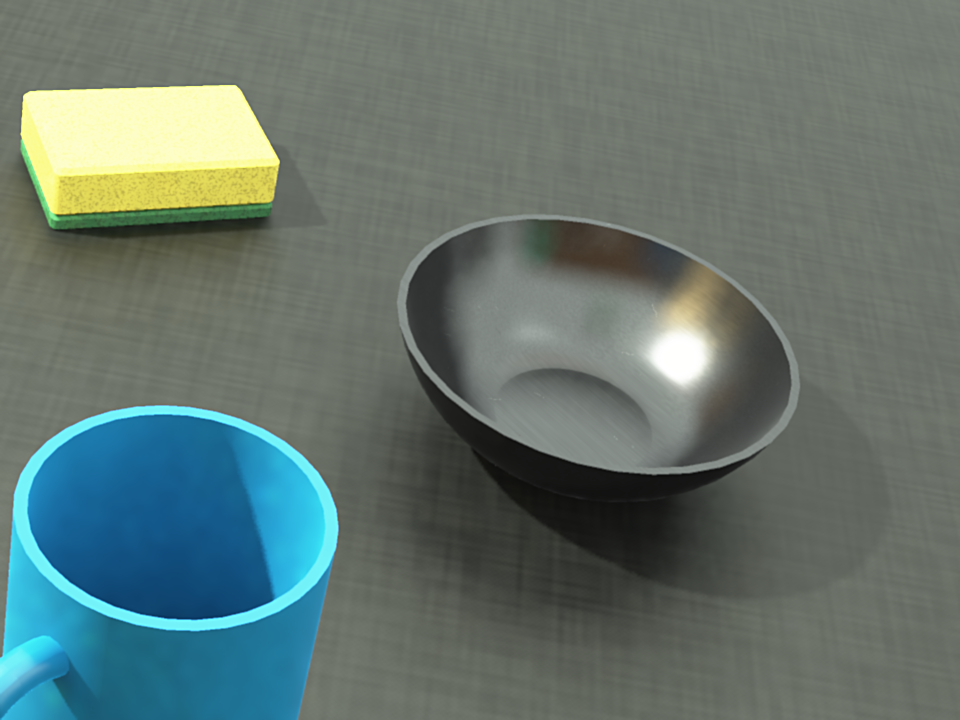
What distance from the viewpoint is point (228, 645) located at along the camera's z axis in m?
0.416

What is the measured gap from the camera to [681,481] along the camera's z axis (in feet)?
1.977

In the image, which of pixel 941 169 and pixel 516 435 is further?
pixel 941 169

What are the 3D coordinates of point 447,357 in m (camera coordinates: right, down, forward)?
(-0.012, -0.001, 0.669)

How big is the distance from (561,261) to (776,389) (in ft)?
0.328

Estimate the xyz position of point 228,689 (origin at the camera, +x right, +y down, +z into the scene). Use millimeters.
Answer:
(-58, 76, 426)

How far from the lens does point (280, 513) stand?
47.1cm

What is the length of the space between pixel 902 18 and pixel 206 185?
1.513 feet

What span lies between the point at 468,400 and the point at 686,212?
187 mm

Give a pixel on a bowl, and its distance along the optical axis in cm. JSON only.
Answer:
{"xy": [594, 356], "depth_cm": 70.2}

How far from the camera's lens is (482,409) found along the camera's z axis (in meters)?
0.665

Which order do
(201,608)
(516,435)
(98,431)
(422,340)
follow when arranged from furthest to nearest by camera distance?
(422,340) → (516,435) → (201,608) → (98,431)

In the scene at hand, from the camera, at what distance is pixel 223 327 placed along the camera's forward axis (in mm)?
678

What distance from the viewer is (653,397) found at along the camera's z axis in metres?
0.691

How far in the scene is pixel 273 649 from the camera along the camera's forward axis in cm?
42.8

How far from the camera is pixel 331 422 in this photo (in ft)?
2.130

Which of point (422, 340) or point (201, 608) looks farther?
point (422, 340)

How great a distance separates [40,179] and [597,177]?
24.3 cm
